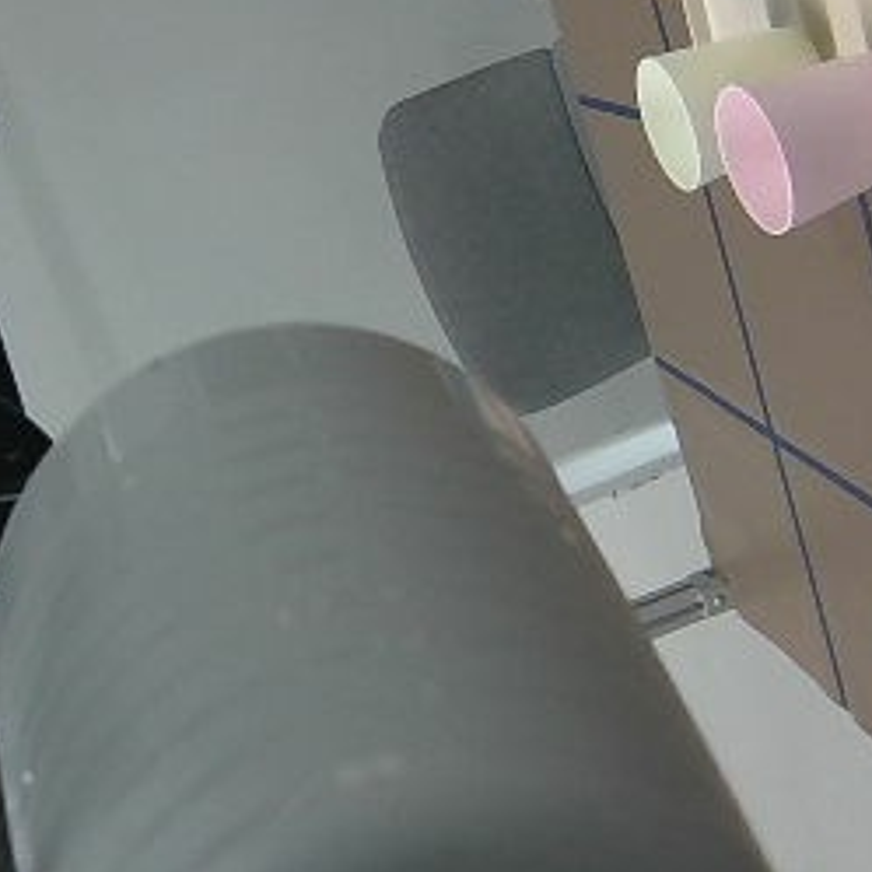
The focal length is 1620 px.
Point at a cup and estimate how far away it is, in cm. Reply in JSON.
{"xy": [814, 134], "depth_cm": 75.7}
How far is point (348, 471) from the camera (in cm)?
13.8
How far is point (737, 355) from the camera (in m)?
1.189
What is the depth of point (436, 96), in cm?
200.4
